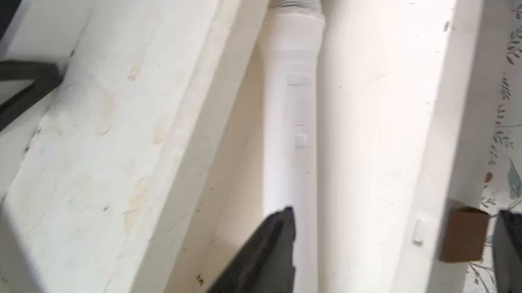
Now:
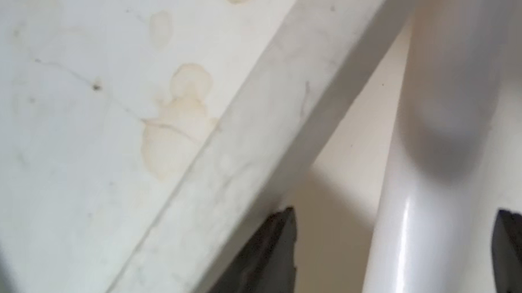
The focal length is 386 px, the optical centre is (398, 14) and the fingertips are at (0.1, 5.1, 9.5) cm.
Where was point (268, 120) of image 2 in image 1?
[163, 180]
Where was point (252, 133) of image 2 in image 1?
[157, 189]
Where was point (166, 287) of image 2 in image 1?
[130, 269]
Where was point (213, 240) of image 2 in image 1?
[147, 239]
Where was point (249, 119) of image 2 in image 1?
[157, 184]
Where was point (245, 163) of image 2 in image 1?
[155, 203]
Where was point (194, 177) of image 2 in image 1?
[137, 220]
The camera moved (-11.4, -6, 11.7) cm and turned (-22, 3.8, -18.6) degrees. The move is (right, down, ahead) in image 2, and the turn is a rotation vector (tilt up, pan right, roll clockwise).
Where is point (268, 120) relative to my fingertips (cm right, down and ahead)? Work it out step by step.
Match in image 1: (163, 180)
Lens distortion: small, but non-square pixels can throw off triangulation
Depth ≈ 7.9 cm
Right of the camera ≈ -2.7 cm
Down from the camera ≈ 2.0 cm
From the fingertips = (right, down, depth) − fingertips = (-2.7, 2.0, 7.9) − (0.1, 5.1, 9.5) = (-2.8, -3.1, -1.6) cm
Would closing now pinch that exact spot? no
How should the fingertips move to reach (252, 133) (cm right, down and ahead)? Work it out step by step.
Match in image 1: (157, 189)
Lens distortion: small, but non-square pixels can throw off triangulation
Depth ≈ 8.0 cm
Right of the camera ≈ -3.0 cm
Down from the camera ≈ 2.3 cm
From the fingertips = (right, down, depth) − fingertips = (-3.0, 2.3, 8.0) − (0.1, 5.1, 9.5) = (-3.1, -2.8, -1.5) cm
Would closing now pinch that exact spot? no
